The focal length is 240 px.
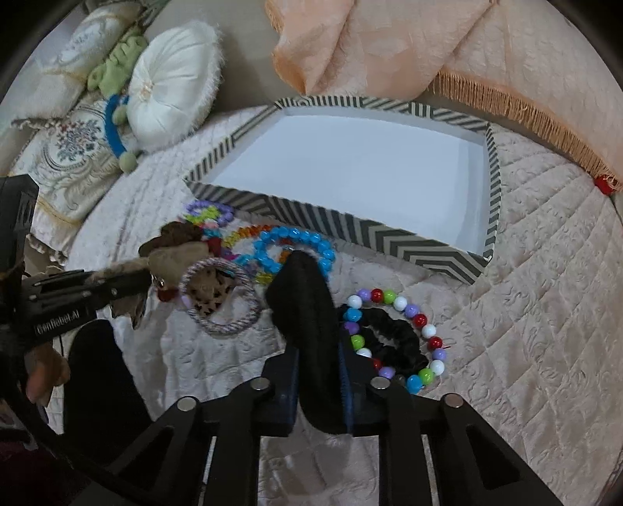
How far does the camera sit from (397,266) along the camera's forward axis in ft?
0.568

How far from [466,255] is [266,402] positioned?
0.136m

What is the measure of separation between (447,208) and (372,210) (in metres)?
0.070

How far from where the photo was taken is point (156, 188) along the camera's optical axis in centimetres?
35.2

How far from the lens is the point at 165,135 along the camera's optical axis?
0.426 m

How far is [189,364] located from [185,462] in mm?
143

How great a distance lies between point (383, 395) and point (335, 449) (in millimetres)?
84

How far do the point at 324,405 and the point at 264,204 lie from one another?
0.556 ft

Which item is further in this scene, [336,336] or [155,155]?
[155,155]

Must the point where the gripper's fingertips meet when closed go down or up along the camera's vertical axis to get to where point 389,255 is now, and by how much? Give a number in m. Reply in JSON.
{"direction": "up", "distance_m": 0.052}

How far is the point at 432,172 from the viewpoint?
0.212m

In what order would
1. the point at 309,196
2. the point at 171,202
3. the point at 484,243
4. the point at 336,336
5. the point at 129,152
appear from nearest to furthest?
the point at 336,336 → the point at 484,243 → the point at 309,196 → the point at 171,202 → the point at 129,152

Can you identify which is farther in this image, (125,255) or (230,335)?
(125,255)

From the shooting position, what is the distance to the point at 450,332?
14.0cm

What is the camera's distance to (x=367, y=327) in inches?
5.65

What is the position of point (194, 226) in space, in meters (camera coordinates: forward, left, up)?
(0.217, 0.119, 0.050)

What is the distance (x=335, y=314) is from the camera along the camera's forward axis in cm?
12.2

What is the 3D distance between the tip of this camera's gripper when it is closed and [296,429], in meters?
0.062

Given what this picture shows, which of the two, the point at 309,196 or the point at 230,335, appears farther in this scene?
the point at 309,196

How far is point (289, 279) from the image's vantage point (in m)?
0.136

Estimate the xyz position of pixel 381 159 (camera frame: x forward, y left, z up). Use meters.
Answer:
(0.236, -0.075, 0.129)

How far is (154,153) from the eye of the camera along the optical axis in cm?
48.0

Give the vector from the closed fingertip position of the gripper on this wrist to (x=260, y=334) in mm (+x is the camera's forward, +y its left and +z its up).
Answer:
(39, 39, -6)

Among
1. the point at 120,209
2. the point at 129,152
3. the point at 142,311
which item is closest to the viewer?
the point at 142,311

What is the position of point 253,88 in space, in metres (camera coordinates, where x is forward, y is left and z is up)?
(0.453, 0.149, 0.470)

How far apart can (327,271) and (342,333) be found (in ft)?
0.240

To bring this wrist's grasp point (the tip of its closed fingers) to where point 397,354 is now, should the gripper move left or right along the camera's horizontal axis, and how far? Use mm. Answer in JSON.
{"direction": "right", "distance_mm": 47}
